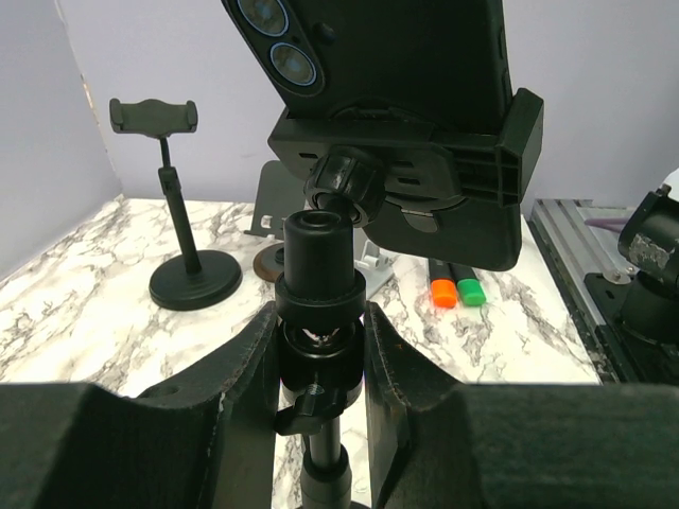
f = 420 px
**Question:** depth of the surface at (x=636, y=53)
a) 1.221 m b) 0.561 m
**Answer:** b

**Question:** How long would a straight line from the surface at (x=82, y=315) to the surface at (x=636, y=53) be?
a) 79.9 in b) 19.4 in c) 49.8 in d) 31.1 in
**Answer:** d

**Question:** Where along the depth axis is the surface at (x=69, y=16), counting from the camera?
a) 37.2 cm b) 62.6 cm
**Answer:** b

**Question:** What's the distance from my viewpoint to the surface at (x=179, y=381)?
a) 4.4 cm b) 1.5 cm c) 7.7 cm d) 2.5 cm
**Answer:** c

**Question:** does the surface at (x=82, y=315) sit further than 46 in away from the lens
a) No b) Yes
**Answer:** a

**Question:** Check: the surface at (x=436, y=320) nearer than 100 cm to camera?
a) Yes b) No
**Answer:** a

